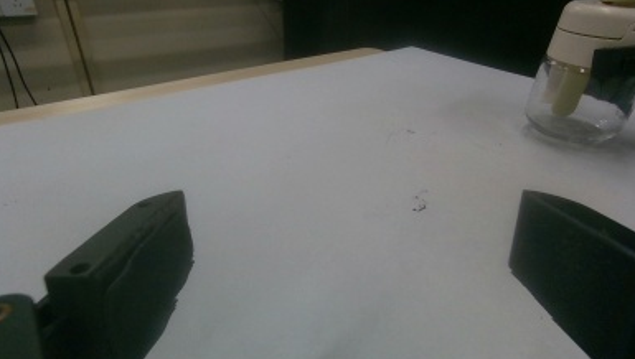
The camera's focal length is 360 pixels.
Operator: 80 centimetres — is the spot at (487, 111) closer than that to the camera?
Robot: yes
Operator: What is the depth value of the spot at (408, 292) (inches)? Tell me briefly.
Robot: Measured from the camera, the spot at (408, 292) is 7.6 inches away.
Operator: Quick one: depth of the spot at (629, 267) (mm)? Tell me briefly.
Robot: The spot at (629, 267) is at a depth of 61 millimetres.
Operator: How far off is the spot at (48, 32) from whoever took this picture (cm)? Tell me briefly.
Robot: The z-distance from the camera to the spot at (48, 32) is 116.2 centimetres.
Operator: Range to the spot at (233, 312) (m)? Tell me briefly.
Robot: The range from the camera to the spot at (233, 312) is 0.176 metres.
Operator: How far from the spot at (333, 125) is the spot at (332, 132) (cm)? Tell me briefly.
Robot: The 3D distance between the spot at (332, 132) and the spot at (333, 125) comes to 1.5 centimetres.
